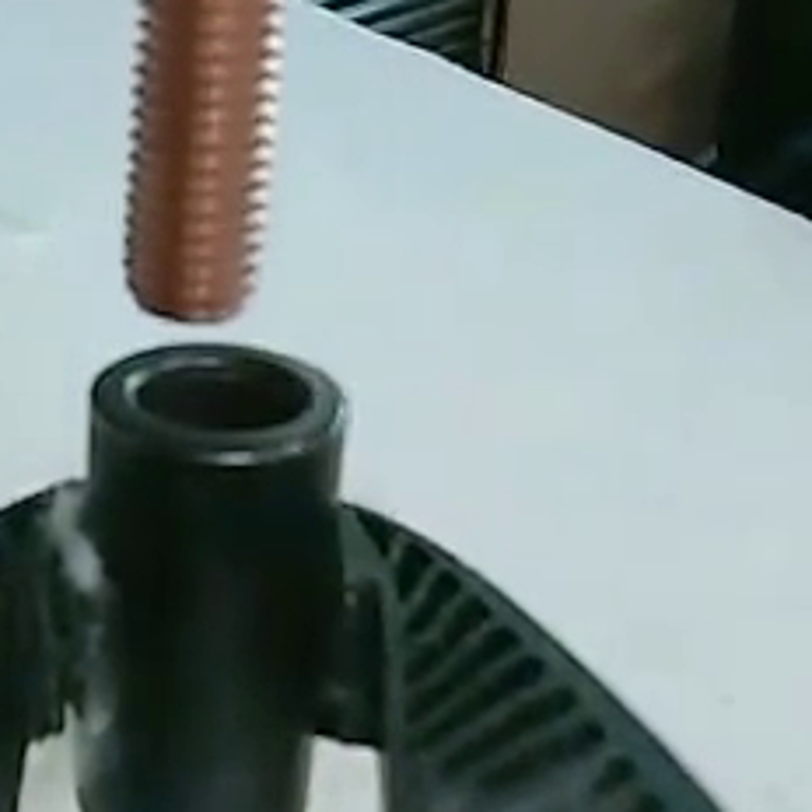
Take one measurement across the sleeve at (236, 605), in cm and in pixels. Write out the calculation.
Physical size ~ 2.2 cm
Edge pixels: (64, 605), (344, 605)
Apparent size = 344 - 64 = 280 px
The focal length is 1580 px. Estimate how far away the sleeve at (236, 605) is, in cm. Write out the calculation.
Depth = focal length * physical size / apparent size = 1580 * 2.2 / 280 = 12.4 cm
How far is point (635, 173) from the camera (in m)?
0.49
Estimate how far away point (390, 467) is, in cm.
35.0
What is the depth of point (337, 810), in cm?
26.9
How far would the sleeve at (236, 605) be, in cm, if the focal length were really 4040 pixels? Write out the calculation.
Depth = focal length * physical size / apparent size = 4040 * 2.2 / 280 = 31.7 cm
